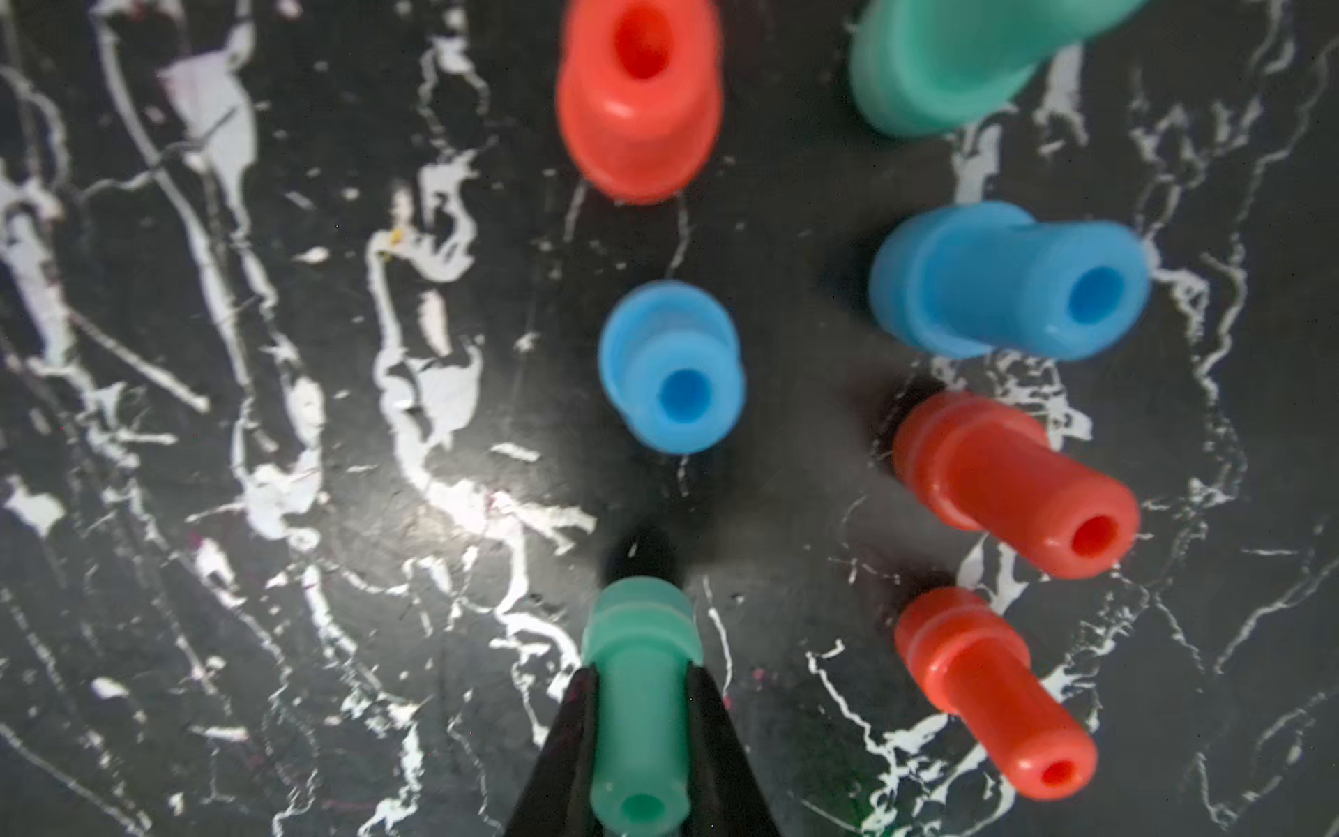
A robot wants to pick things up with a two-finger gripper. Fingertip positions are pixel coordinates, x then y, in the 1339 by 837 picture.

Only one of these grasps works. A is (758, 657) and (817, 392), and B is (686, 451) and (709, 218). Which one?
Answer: B

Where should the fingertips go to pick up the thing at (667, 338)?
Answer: [[618, 481], [724, 183]]

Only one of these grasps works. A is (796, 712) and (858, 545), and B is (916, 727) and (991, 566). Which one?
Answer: B

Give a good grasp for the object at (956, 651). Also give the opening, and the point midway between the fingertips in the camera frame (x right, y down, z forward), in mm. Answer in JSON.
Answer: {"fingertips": [[894, 709], [1041, 602]], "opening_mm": 44, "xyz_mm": [81, 56, 120]}

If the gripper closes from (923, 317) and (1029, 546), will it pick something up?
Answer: No

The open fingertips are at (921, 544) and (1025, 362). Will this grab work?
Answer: Yes

